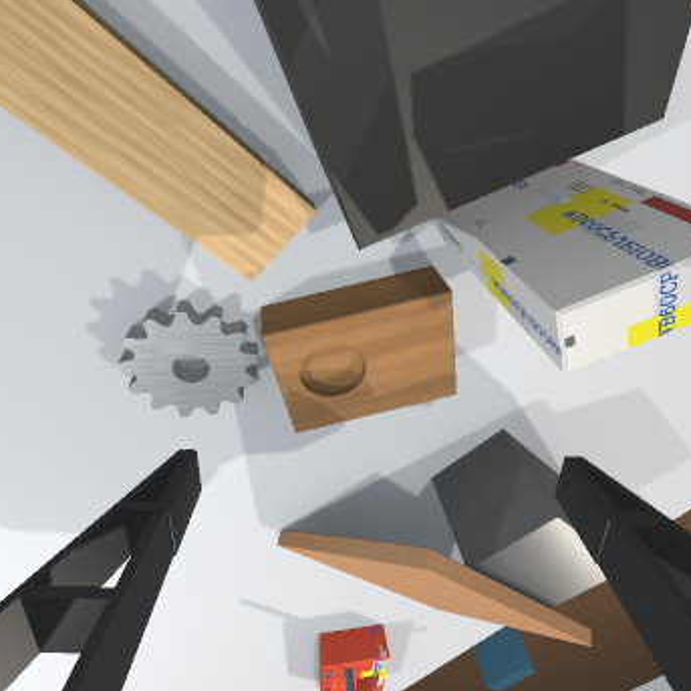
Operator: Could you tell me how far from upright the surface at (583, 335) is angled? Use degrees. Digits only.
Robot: 90
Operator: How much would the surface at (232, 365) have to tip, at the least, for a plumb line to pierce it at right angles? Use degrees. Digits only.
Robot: 0
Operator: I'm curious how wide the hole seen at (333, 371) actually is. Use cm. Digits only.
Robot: 2.5
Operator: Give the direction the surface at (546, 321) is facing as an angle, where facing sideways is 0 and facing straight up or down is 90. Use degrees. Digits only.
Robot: 1
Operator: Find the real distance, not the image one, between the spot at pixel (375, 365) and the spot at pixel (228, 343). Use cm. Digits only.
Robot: 5.5
